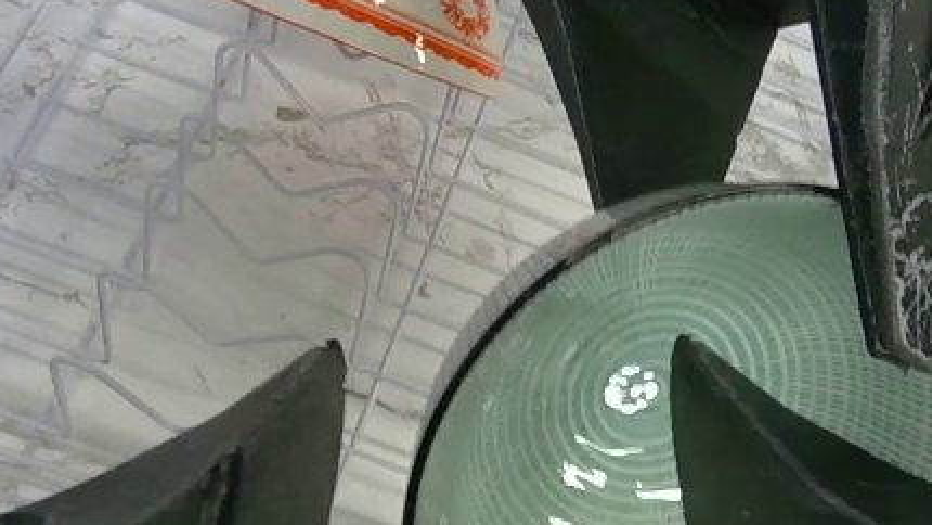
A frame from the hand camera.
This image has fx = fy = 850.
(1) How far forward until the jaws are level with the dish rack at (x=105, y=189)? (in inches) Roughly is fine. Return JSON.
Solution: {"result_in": 7}
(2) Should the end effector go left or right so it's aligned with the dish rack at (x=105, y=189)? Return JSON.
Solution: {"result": "left"}
